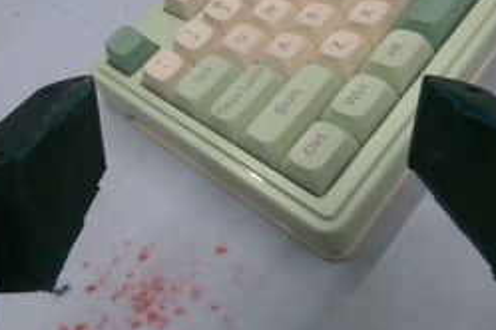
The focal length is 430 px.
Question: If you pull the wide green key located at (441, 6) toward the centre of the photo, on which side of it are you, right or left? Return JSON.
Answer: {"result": "left"}

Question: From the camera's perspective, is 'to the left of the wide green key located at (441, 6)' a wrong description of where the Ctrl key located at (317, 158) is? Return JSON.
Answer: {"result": "no"}

